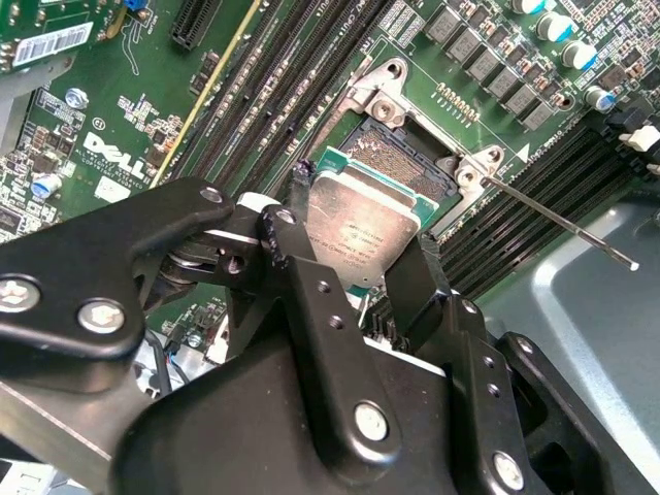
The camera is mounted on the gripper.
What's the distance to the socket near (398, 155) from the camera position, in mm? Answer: 169 millimeters.
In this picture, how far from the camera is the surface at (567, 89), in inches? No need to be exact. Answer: 6 inches.
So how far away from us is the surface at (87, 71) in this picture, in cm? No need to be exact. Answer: 15 centimeters.
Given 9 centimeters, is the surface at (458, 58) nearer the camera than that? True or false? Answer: False.
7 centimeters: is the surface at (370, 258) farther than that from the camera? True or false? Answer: True.
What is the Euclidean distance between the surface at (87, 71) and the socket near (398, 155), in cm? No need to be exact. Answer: 12 centimeters.
